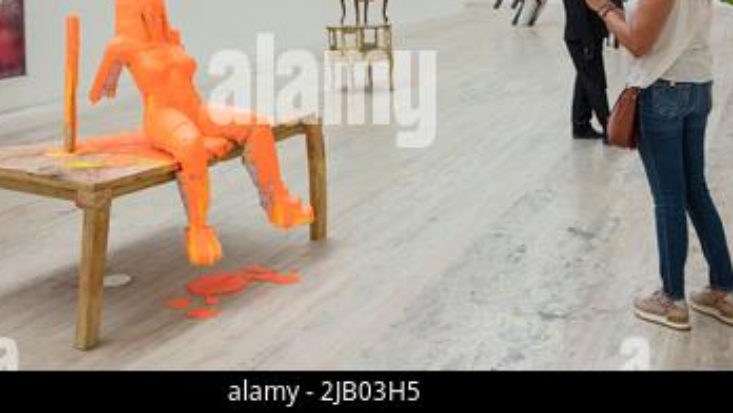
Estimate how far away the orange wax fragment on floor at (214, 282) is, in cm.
403.1
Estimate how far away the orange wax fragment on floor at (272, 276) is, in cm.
413.3
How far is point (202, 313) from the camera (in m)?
3.729
